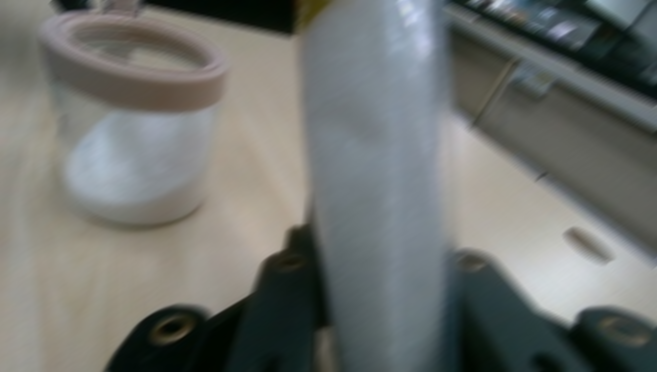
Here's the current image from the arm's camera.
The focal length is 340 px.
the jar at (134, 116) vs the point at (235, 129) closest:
the jar at (134, 116)
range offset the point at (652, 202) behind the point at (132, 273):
0.846 m
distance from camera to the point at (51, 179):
0.198 m
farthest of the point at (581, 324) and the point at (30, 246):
the point at (30, 246)
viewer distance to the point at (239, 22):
0.609 m
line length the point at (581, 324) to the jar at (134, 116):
0.170 m
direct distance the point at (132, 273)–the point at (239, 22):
0.560 m
